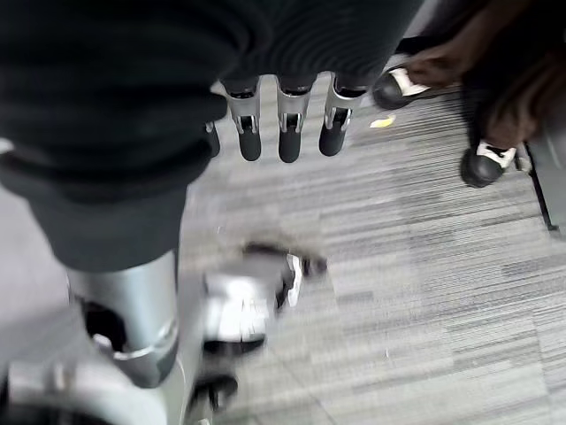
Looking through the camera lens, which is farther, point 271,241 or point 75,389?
point 271,241

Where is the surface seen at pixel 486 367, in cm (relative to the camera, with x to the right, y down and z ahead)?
(51.0, 33.2, 64.6)

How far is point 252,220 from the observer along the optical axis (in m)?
0.670

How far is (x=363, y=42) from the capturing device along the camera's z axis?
69 millimetres

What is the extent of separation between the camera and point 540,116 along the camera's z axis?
23.52 inches

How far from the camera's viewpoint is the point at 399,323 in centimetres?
65.2

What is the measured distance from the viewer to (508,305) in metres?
0.660

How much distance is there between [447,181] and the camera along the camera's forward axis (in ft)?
2.263

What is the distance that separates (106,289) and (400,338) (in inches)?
28.14

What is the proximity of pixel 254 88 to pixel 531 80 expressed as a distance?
733mm

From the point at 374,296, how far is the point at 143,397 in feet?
1.810

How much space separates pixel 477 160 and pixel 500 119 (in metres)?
0.098

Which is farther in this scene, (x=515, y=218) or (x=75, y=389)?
(x=515, y=218)

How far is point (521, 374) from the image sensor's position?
0.645 meters

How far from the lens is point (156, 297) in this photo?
0.293 ft

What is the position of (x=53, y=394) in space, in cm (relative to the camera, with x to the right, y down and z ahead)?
(-18.1, 14.3, 23.2)

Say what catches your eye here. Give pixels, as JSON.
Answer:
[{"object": "striped floor", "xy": [424, 266]}]
